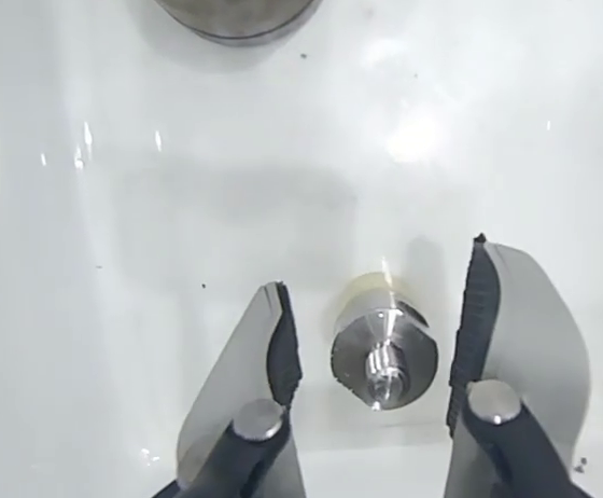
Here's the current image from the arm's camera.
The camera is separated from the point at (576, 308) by 0.153 m.
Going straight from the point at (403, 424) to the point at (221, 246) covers 0.081 m.
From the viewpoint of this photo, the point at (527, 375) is 0.092 m away.
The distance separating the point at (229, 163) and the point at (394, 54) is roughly 0.057 m.
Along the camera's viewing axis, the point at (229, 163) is 0.157 m out.
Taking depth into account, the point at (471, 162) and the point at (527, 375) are 0.077 m apart.
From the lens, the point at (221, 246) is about 0.161 m away.
